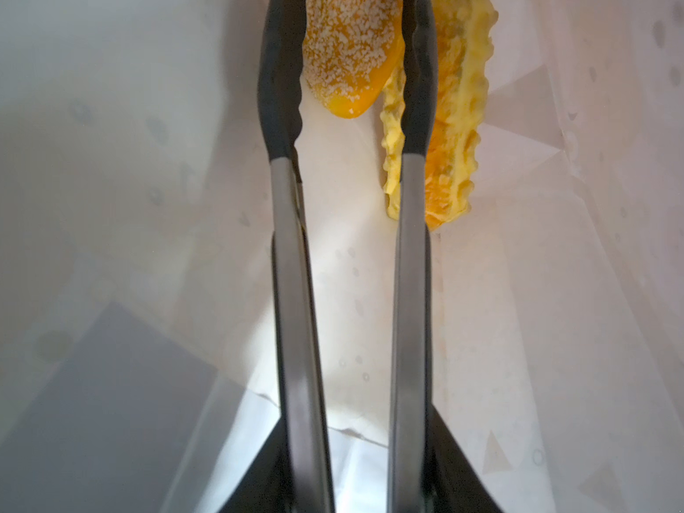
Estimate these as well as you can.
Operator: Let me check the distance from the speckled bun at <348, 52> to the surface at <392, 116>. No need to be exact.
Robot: Somewhere around 5 centimetres.
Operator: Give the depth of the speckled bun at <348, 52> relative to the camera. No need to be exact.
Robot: Around 15 centimetres.
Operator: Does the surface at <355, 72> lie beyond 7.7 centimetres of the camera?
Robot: Yes.
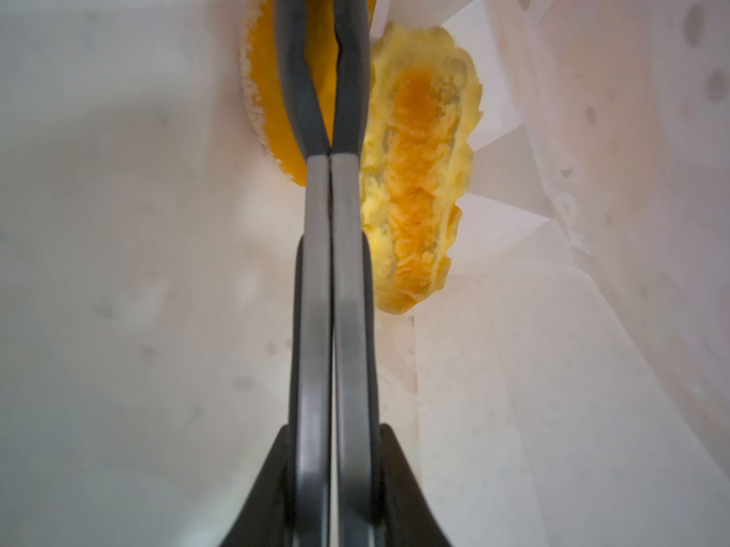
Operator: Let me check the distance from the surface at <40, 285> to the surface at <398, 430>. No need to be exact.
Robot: Somewhere around 25 centimetres.
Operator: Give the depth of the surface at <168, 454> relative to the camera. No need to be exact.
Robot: Around 14 centimetres.
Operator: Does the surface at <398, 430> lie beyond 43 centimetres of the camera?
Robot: No.
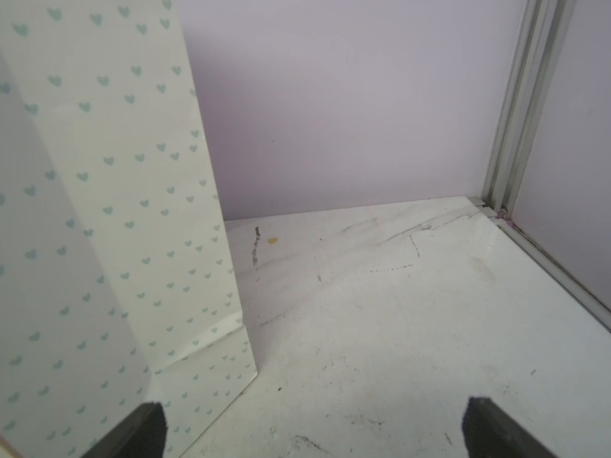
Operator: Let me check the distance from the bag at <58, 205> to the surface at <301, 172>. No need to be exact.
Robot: Somewhere around 32 centimetres.
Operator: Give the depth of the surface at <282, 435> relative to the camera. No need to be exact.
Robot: Around 19 centimetres.
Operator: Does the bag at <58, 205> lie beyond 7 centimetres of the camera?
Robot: Yes.
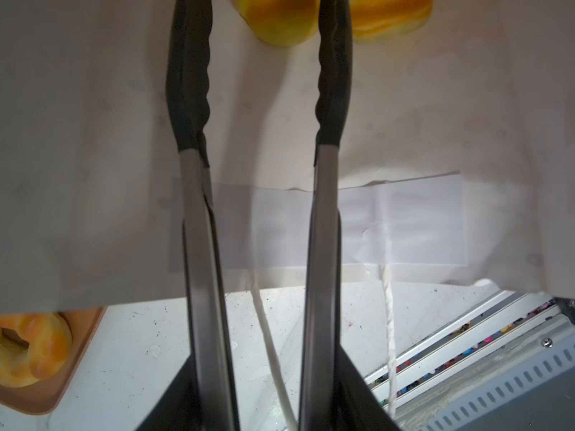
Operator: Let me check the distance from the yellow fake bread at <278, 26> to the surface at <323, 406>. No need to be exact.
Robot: Somewhere around 19 centimetres.
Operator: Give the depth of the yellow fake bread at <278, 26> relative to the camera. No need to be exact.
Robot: Around 16 centimetres.
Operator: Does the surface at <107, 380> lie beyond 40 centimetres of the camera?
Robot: No.
